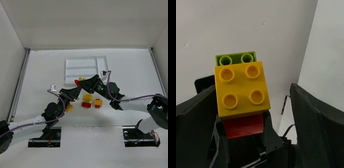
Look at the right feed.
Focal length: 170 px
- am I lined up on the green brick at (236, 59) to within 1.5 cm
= No.
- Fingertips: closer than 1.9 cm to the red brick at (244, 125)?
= No.
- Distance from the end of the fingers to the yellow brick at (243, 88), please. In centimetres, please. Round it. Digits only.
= 4
